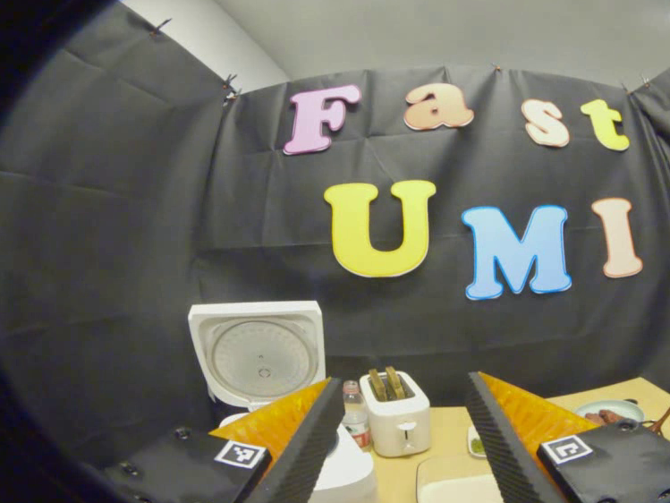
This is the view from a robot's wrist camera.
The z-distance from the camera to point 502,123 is 78 cm.
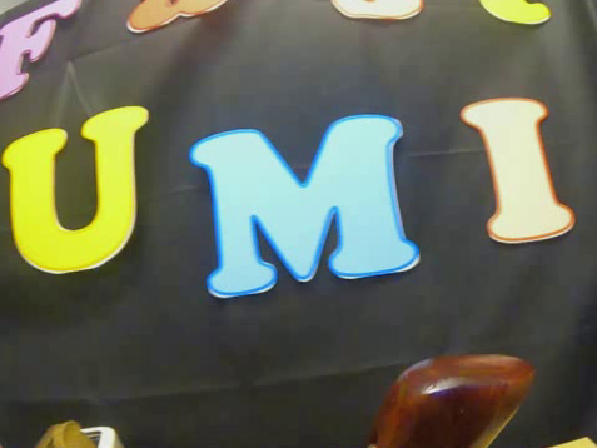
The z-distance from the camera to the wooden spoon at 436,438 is 6 cm.
